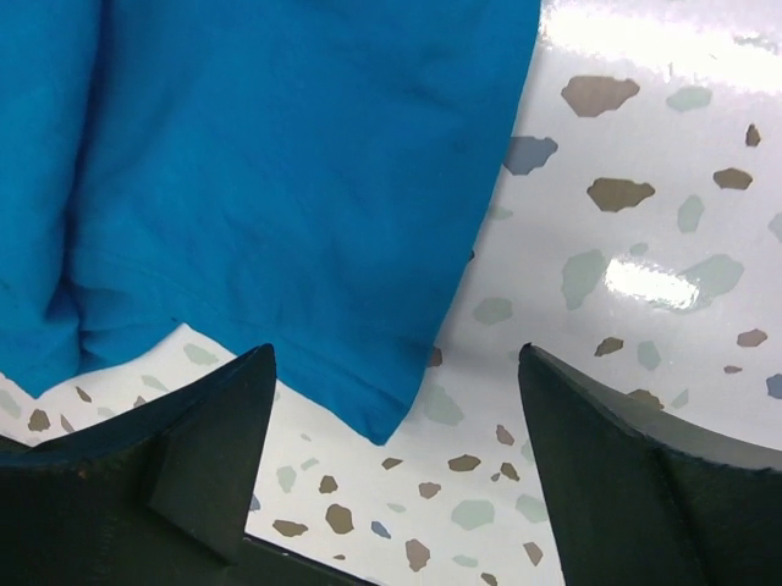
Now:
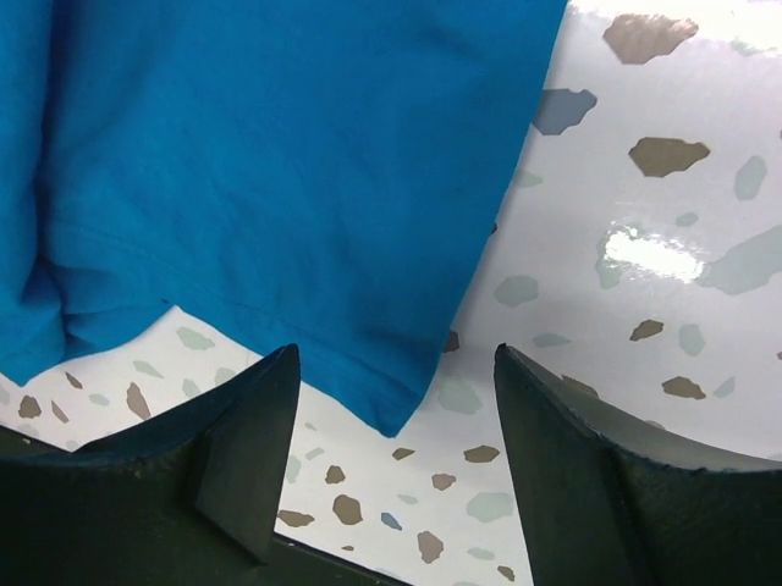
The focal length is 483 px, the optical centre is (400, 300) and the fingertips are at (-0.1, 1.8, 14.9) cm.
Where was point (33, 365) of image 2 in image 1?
[49, 378]
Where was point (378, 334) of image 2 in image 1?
[369, 348]
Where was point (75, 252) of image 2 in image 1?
[94, 273]
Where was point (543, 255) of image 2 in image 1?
[515, 280]
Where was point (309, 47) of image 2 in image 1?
[311, 98]
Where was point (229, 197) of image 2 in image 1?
[236, 225]
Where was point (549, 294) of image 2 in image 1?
[521, 315]
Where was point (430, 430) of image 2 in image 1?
[417, 440]
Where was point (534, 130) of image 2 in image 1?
[505, 170]
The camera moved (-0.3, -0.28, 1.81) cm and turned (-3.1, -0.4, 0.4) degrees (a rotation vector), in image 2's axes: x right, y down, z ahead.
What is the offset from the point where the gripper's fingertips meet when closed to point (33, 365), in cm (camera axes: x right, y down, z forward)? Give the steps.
In image 1: (49, 378)
Lens distortion: small
Corrected for the turn = (49, 378) rotated by (3.1, 0.4, -0.4) degrees = (57, 353)
Shift in x = 57 − 33 = 24 px
Pixels from centre = 57 − 400 = -343 px
Depth = (focal length × move right − pixels from centre × move ahead) ÷ shift = (483 × (-0.3) − (-343) × 1.81) ÷ 24 = (-144.9 − (-620.83)) ÷ 24 = 475.93 ÷ 24 = 19.8 cm
Right of the camera ≈ -15.3 cm
Down from the camera ≈ 2.7 cm
Offset = (right, down, depth) − fingertips = (-15.3, 2.7, 19.8) − (-0.1, 1.8, 14.9) = (-15.2, 0.9, 4.9) cm
Between the fingers? no
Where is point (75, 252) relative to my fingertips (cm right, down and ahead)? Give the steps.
In image 1: (94, 273)
Lens distortion: small
Corrected for the turn = (94, 273) rotated by (3.1, 0.4, -0.4) degrees = (97, 249)
Shift in x = 97 − 75 = 22 px
Pixels from centre = 97 − 400 = -303 px
Depth = (focal length × move right − pixels from centre × move ahead) ÷ shift = (483 × (-0.3) − (-303) × 1.81) ÷ 22 = (-144.9 − (-548.43)) ÷ 22 = 403.53 ÷ 22 = 18.3 cm
Right of the camera ≈ -12.5 cm
Down from the camera ≈ -1.9 cm
Offset = (right, down, depth) − fingertips = (-12.5, -1.9, 18.3) − (-0.1, 1.8, 14.9) = (-12.4, -3.7, 3.4) cm
Between the fingers? no
